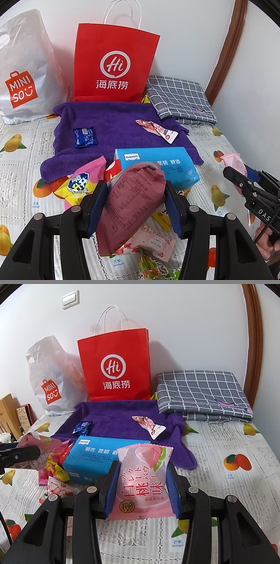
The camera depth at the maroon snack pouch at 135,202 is 86 mm.
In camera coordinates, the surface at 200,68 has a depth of 566 mm.
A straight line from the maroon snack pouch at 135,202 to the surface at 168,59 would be 578 mm long.
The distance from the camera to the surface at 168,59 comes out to 490 mm.
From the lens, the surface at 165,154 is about 252 mm away.
